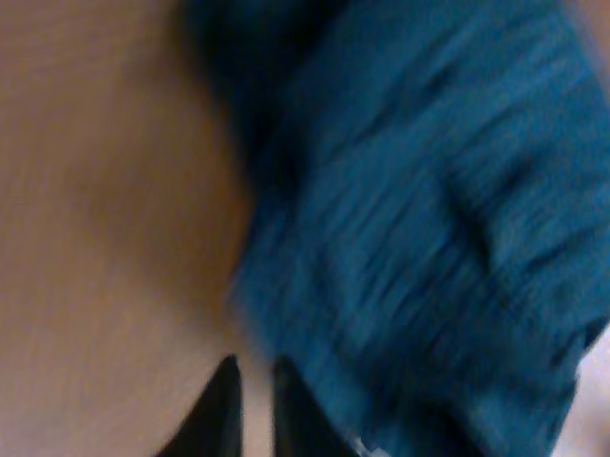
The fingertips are 10.1 cm off the work surface.
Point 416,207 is 1.7 cm above the work surface.
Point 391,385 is 2.0 cm above the work surface.
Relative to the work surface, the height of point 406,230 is 1.7 cm.
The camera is 18.8 cm above the work surface.
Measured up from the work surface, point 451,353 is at 2.5 cm.
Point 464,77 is 2.6 cm above the work surface.
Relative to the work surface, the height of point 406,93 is 2.3 cm.
